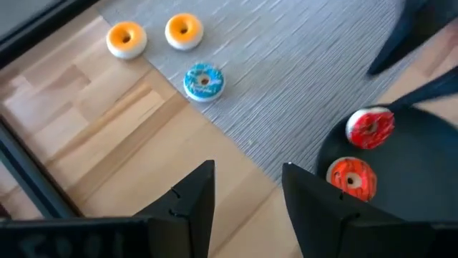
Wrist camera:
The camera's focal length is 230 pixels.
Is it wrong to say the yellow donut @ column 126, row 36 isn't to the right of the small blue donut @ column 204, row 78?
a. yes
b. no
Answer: b
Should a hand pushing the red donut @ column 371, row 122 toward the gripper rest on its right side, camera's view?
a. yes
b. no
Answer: a
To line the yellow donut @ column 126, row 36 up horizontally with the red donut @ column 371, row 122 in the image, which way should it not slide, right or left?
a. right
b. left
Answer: b
